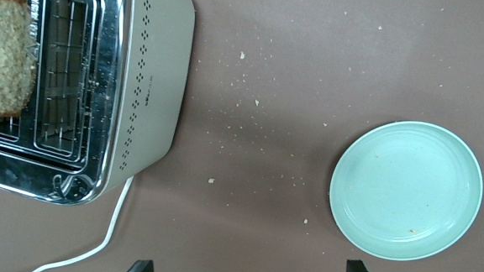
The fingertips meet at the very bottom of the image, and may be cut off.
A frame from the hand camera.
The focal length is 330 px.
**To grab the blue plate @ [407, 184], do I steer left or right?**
right

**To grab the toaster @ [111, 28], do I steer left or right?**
left

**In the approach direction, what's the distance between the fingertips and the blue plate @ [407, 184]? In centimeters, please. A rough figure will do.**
28

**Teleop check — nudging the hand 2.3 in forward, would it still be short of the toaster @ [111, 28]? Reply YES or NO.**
YES.

